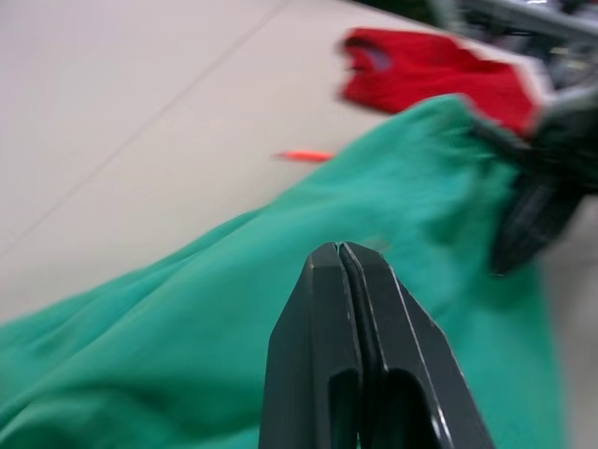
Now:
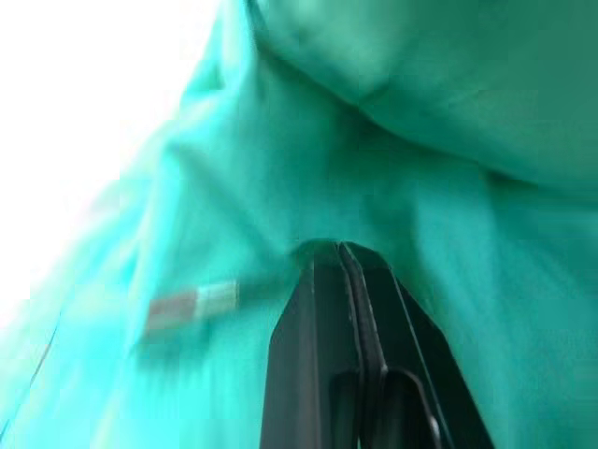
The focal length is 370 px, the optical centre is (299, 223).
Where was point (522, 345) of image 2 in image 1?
out of view
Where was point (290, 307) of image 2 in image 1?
on the gripper
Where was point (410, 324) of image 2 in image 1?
on the gripper
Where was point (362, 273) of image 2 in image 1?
on the gripper
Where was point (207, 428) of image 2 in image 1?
out of view
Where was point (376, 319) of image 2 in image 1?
on the gripper
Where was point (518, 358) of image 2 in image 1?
out of view
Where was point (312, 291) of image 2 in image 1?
on the gripper
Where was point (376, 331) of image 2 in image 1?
on the gripper
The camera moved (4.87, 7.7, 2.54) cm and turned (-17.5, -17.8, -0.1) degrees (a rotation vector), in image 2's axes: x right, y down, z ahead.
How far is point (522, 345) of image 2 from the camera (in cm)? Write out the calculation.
Match in image 1: out of view, so can't triangulate
Estimated depth ≈ 7.9 cm
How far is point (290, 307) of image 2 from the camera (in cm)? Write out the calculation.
Match in image 1: it moves with the camera, so can't triangulate
Estimated depth ≈ 7.3 cm
